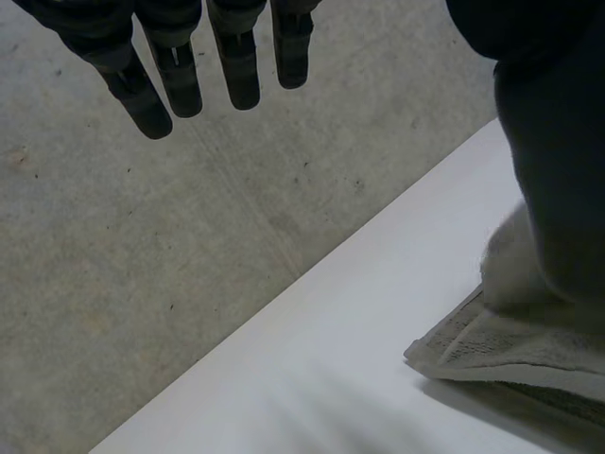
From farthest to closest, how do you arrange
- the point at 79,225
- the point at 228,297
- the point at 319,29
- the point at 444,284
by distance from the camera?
the point at 319,29 → the point at 228,297 → the point at 79,225 → the point at 444,284

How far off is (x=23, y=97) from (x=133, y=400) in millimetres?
480

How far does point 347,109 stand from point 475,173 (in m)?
0.280

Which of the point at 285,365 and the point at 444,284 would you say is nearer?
the point at 444,284

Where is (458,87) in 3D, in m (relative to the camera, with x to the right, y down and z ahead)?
(0.370, -0.340, 0.878)

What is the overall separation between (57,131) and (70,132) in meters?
0.017

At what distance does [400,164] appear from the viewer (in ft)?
2.618

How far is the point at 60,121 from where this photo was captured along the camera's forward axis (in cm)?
54.8

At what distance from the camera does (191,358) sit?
0.611 metres

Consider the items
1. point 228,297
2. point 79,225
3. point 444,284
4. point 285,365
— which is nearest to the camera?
point 444,284

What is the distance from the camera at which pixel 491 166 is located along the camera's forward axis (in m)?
0.613

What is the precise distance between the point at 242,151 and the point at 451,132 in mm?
505

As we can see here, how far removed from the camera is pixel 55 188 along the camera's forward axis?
0.543 meters

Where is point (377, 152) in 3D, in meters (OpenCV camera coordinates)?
(0.155, -0.162, 0.775)

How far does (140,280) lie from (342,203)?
0.391m

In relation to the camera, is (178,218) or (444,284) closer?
(444,284)

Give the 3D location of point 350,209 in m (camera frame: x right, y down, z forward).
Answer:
(0.094, -0.041, 0.743)

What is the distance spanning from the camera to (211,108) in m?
0.639

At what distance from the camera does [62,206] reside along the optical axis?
0.546 metres

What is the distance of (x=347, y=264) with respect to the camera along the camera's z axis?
60.6 centimetres

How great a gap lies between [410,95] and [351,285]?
0.504 metres

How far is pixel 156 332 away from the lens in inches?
23.27
